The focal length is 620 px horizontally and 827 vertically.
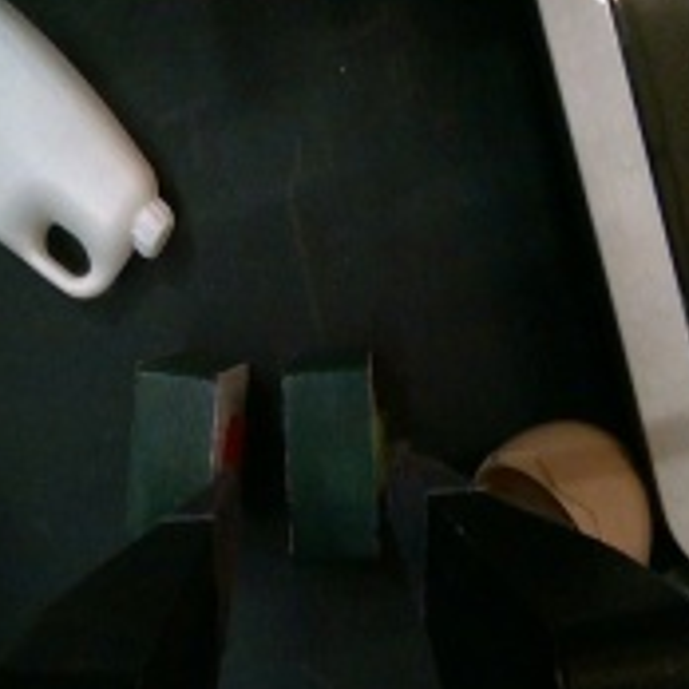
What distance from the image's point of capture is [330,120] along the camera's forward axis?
0.178 meters

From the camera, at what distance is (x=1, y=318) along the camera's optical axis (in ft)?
0.622

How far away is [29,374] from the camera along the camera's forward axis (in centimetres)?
19.0

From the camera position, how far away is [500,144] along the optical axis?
0.577 feet

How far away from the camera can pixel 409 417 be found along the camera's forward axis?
181mm

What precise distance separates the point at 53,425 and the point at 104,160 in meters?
0.068

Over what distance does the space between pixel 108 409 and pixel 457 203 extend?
0.114 meters

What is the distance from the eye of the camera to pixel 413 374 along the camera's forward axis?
181 millimetres

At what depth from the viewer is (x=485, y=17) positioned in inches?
6.86

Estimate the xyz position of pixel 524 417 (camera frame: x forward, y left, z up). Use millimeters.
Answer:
(179, -51, -16)

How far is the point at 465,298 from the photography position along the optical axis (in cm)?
17.9

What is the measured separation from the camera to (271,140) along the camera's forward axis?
0.179 metres

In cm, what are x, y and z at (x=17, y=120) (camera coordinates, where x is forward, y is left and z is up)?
(16.4, 8.9, 4.6)

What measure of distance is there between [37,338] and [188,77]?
0.077 metres

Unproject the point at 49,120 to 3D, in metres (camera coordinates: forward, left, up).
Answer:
(0.165, 0.080, 0.046)

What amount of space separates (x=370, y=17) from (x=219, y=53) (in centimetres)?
4.3

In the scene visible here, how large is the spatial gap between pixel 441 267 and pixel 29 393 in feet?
0.430

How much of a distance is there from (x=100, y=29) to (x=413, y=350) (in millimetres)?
116
